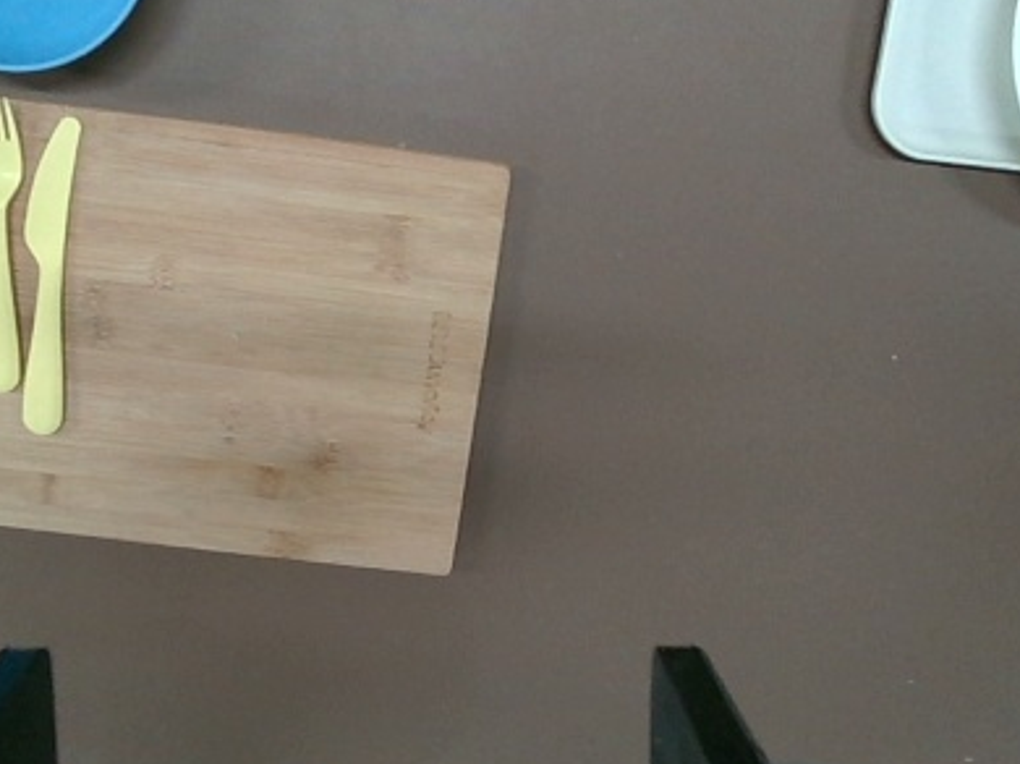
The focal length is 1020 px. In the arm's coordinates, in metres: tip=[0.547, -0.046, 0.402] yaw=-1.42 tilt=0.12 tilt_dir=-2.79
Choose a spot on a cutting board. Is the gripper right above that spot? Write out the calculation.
Cutting board: pixel (281, 302)
Where the gripper would land: (381, 250)
Offset right in the image ~ -0.056 m
Offset up in the image ~ -0.027 m
Image right, in the arm's axes = (cos(yaw), sin(yaw)) = (cos(-1.42), sin(-1.42)) = (0.150, -0.989)
Image up, in the arm's axes = (-sin(yaw), cos(yaw)) = (0.989, 0.150)
Move = offset right * image right + offset up * image up = -0.056 * (0.150, -0.989) + (-0.027) * (0.989, 0.150) = (-0.035, 0.051) m
Target = tip + move = (0.547, -0.046) + (-0.035, 0.051) = (0.512, 0.005) m
Distance to move = sqrt((-0.035)**2 + 0.051**2) = 0.062 m
Lined up (within 0.02 m)? 0.062 >= 0.02, so no
